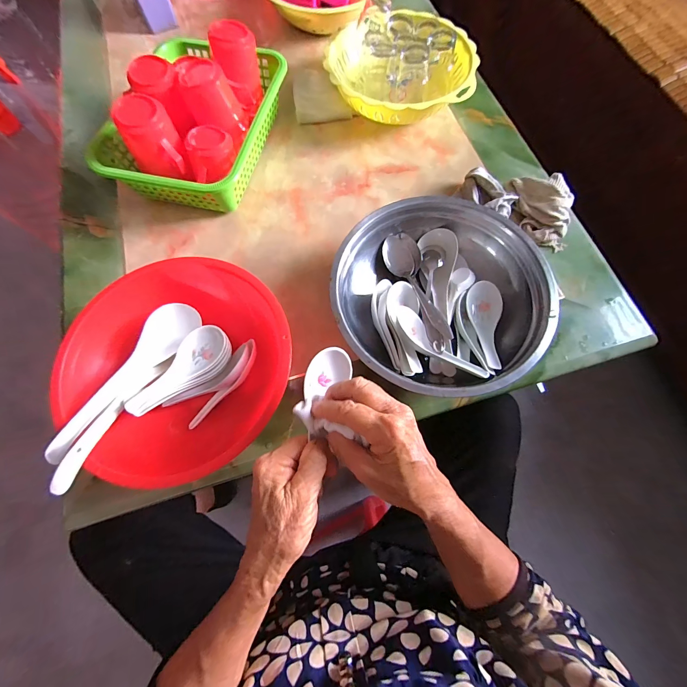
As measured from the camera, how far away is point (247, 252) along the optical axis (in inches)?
18.24

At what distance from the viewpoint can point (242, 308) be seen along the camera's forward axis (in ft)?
1.264

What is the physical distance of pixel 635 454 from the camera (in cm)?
101.6

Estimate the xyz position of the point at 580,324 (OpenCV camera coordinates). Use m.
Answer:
(0.323, -0.026, 0.424)

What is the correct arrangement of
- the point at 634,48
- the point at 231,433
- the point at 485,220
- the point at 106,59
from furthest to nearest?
the point at 634,48 > the point at 106,59 > the point at 485,220 > the point at 231,433

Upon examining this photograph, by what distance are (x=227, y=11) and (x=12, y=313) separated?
1.203 meters

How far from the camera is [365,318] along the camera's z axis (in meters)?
0.412

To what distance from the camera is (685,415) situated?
88.4 centimetres

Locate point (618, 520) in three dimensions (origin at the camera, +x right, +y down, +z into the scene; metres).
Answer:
(0.974, 0.627, 1.098)

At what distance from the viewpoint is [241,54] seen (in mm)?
454

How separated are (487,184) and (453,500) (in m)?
0.451

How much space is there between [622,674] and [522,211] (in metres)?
0.513

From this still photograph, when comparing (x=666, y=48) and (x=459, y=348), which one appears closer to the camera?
(x=459, y=348)

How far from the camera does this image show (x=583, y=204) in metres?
1.119

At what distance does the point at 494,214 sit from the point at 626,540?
4.427 feet

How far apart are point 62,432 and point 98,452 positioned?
38 mm

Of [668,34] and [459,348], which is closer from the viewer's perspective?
[459,348]

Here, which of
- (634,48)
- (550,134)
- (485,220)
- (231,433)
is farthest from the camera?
(550,134)

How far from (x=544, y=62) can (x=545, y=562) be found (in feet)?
6.022

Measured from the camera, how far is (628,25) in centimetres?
70.4

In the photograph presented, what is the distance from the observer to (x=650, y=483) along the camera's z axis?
0.984 meters

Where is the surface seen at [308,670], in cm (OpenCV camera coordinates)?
(-2.8, 25.8, 24.5)
